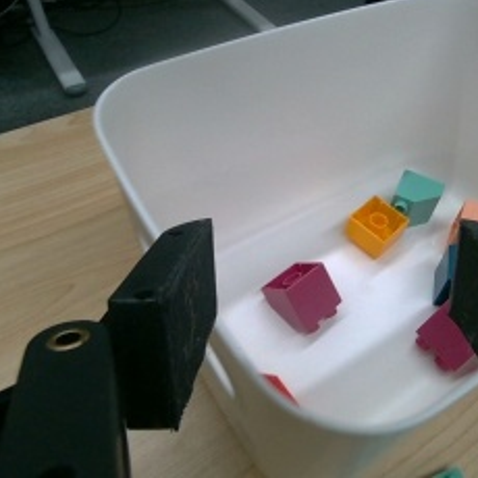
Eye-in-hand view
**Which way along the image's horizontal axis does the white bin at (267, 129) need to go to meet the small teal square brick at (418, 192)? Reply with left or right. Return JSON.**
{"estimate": "right"}

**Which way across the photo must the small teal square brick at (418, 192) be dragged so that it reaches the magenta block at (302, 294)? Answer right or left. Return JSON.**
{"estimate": "left"}

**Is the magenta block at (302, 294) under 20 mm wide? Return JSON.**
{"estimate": false}

